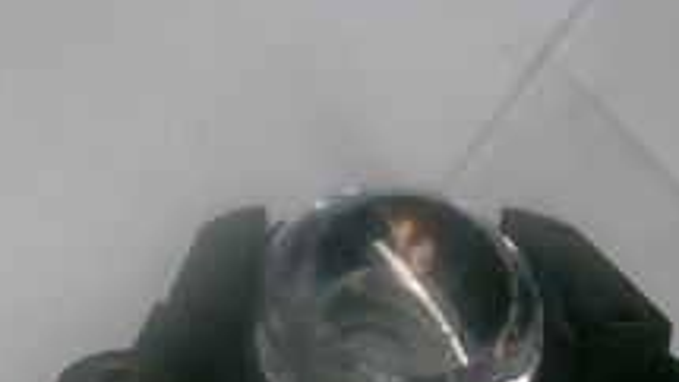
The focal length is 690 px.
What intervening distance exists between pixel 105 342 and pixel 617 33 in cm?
18.6

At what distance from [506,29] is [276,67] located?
0.253 feet

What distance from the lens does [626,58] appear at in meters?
0.227

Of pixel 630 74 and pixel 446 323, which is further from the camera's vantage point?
pixel 630 74

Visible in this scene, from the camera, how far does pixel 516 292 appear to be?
0.285 ft

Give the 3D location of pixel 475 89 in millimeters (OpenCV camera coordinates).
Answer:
(41, -30, 213)

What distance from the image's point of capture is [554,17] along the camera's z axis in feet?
0.769

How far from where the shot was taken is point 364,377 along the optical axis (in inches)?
3.25

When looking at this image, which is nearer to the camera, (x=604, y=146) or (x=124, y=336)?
(x=124, y=336)

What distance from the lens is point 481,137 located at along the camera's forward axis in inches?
8.00

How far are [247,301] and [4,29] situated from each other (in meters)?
0.166

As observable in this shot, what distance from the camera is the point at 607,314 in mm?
78

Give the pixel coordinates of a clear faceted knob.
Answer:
(402, 342)

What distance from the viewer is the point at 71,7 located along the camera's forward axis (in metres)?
0.217

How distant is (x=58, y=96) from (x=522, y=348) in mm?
160

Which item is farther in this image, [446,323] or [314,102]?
[314,102]

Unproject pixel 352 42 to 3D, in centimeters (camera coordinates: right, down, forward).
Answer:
(0.4, -4.6, 22.0)

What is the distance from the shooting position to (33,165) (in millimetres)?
184
